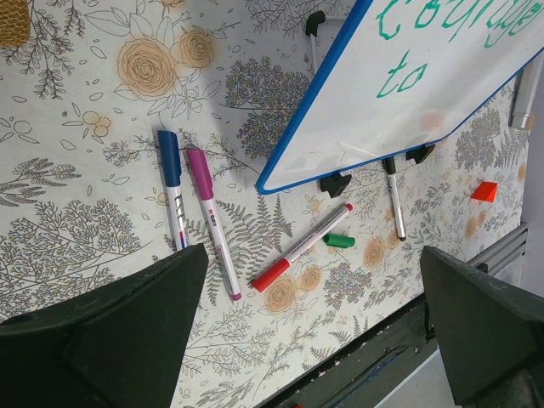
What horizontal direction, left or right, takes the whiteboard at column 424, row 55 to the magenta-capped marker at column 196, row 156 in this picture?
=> left
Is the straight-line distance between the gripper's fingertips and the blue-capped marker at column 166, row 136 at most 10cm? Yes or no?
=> No
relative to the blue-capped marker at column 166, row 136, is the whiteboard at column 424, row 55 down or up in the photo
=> up
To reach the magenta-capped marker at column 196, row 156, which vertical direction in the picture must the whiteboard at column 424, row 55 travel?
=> down
